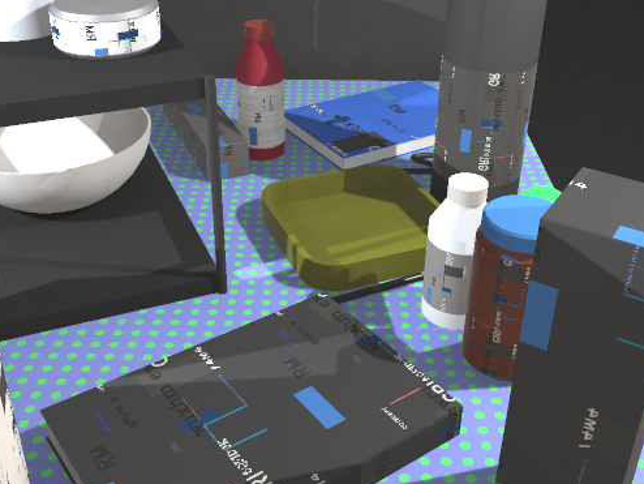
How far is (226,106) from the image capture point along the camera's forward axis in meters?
1.054

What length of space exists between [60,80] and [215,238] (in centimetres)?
17.4

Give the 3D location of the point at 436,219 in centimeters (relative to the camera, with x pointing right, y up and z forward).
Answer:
(8.8, 1.7, 64.2)

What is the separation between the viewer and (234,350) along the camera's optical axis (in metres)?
0.606

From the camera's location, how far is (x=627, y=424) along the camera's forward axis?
41.9cm

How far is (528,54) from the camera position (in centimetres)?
73.2

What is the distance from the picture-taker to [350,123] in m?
0.973

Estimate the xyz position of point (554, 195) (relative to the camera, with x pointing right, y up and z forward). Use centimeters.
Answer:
(21.1, 4.3, 75.1)

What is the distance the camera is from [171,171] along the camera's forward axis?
90.0 centimetres

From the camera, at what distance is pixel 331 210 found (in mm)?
826

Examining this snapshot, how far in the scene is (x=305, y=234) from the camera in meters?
0.788

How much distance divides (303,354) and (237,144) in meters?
0.333

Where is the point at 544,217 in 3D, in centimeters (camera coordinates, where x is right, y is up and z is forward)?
(10.6, 1.2, 39.3)

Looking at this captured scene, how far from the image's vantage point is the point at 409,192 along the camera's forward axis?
2.742 ft

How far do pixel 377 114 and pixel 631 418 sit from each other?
0.635m
